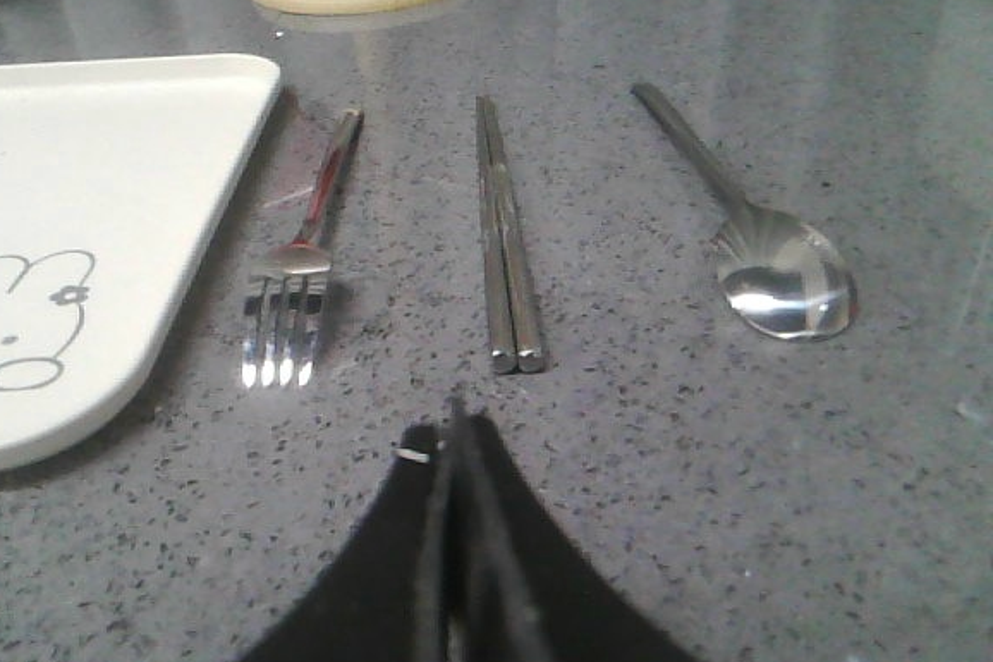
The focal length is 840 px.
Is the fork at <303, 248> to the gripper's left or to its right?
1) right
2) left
2
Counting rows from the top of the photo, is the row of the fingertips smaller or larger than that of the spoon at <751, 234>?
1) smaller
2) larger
2
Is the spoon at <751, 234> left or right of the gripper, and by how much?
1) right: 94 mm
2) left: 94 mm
1
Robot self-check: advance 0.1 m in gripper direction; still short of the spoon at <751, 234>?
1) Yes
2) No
1
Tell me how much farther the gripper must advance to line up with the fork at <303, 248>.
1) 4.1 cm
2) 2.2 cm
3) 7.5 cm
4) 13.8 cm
4
